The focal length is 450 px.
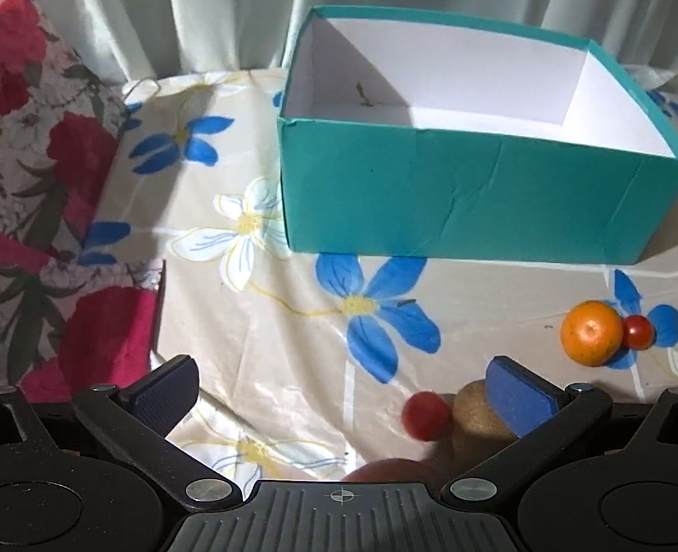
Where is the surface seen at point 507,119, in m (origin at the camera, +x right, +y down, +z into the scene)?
(0.181, -0.165, 0.436)

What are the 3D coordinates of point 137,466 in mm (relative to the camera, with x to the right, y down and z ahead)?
(-34, 33, 66)

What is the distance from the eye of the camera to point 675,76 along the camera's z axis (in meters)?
0.523

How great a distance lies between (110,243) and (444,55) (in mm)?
346

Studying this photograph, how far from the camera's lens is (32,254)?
27.6cm

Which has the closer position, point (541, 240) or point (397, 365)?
point (397, 365)

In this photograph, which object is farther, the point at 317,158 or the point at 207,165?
the point at 207,165

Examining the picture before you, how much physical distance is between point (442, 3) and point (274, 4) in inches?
8.21

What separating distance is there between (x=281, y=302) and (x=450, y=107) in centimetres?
28.6

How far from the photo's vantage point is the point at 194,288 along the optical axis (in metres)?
0.296

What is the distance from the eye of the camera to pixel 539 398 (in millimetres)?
103

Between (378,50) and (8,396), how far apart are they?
1.346 ft

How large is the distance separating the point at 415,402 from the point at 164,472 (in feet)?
0.596

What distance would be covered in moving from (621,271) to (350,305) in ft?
0.731

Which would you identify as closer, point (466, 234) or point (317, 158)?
point (317, 158)

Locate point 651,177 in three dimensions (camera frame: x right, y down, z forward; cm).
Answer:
(20.9, -6.3, 24.2)

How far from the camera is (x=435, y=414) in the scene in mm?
224

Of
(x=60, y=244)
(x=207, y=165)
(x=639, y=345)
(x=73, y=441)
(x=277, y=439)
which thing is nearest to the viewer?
(x=73, y=441)

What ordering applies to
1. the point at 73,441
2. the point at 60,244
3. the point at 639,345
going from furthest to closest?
the point at 60,244 > the point at 639,345 > the point at 73,441

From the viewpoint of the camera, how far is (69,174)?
316 millimetres

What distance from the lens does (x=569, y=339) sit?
253 mm

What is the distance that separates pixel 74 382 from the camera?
24.6cm

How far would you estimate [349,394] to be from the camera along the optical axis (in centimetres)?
25.4
